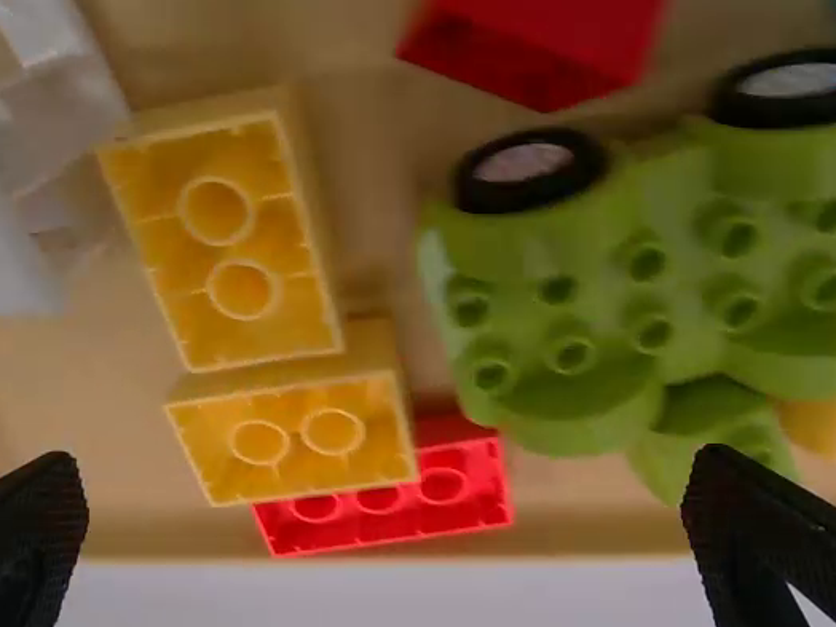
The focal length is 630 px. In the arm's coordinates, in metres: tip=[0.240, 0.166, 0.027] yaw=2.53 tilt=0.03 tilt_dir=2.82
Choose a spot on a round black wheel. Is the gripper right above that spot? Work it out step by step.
Round black wheel: pixel (535, 168)
Where the gripper would land: (380, 325)
Error right in the picture ~ 0.028 m
Error up in the picture ~ 0.038 m
Picture right, in the arm's axes = (cos(yaw), sin(yaw)) = (cos(2.53), sin(2.53)) = (-0.819, 0.574)
Picture up, in the arm's axes = (-sin(yaw), cos(yaw)) = (-0.574, -0.819)
Move = error right * picture right + error up * picture up = 0.028 * (-0.819, 0.574) + 0.038 * (-0.574, -0.819) = (-0.045, -0.015) m
New position = tip + move = (0.240, 0.166) + (-0.045, -0.015) = (0.195, 0.151) m
Length of the move = sqrt((-0.045)**2 + (-0.015)**2) = 0.047 m
Lined up (within 0.02 m)? 0.047 >= 0.02, so no
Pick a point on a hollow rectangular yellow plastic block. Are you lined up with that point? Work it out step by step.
Hollow rectangular yellow plastic block: pixel (311, 426)
Where the gripper would land: (380, 325)
Error right in the picture ~ -0.016 m
Error up in the picture ~ -0.021 m
Picture right, in the arm's axes = (cos(yaw), sin(yaw)) = (cos(2.53), sin(2.53)) = (-0.819, 0.574)
Picture up, in the arm's axes = (-sin(yaw), cos(yaw)) = (-0.574, -0.819)
Move = error right * picture right + error up * picture up = -0.016 * (-0.819, 0.574) + (-0.021) * (-0.574, -0.819) = (0.025, 0.008) m
New position = tip + move = (0.240, 0.166) + (0.025, 0.008) = (0.265, 0.174) m
Length of the move = sqrt(0.025**2 + 0.008**2) = 0.026 m
Lined up (within 0.02 m)? 0.026 >= 0.02, so no
